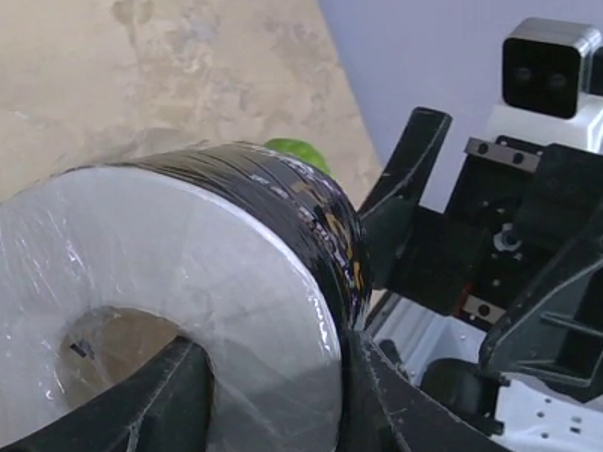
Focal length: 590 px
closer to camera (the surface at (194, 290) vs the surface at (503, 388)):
the surface at (194, 290)
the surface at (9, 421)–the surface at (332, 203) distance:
0.106 meters
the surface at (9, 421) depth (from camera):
0.137 meters
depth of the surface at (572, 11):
0.613 meters
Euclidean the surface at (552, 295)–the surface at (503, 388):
0.324 meters
